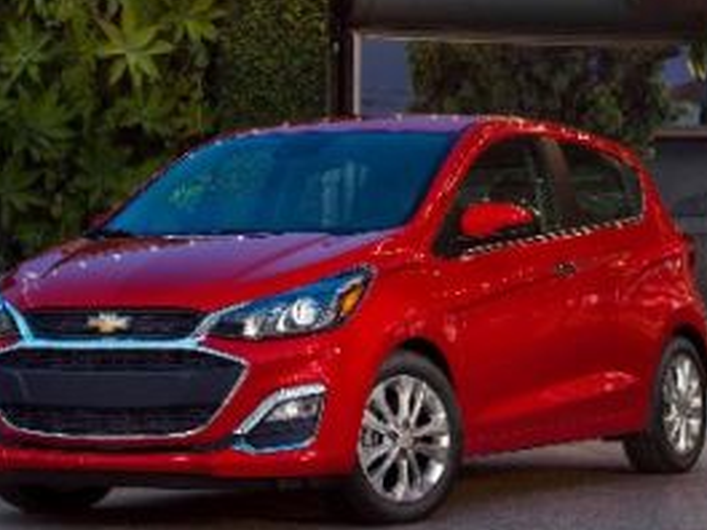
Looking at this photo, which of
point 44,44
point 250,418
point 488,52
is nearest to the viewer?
point 250,418

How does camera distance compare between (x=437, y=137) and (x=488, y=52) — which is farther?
(x=488, y=52)

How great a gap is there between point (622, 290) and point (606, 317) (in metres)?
0.20

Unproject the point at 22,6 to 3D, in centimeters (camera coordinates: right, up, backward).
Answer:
(-187, 147, -1626)

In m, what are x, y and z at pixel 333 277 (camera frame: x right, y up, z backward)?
(-0.07, -0.04, -9.98)

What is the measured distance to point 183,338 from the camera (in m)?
9.82

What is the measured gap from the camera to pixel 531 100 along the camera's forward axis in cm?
3061

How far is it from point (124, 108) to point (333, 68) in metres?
1.41

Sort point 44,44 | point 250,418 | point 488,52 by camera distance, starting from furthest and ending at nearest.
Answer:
1. point 488,52
2. point 44,44
3. point 250,418

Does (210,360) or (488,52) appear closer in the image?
(210,360)

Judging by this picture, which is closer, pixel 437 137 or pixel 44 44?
pixel 437 137

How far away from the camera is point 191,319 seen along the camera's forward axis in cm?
983

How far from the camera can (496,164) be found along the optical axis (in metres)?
11.3

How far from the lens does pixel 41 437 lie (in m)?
10.1

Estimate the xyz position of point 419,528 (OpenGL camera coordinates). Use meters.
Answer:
(0.23, -0.93, -10.07)

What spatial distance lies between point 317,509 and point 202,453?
1.11 metres

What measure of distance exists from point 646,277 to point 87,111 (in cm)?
528

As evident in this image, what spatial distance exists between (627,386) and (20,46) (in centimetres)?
572

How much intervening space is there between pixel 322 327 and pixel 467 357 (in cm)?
85

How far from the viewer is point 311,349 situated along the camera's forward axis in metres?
9.83

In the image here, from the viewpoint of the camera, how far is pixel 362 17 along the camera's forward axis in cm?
1681

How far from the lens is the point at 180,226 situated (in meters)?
11.1

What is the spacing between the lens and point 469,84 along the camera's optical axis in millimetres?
29922
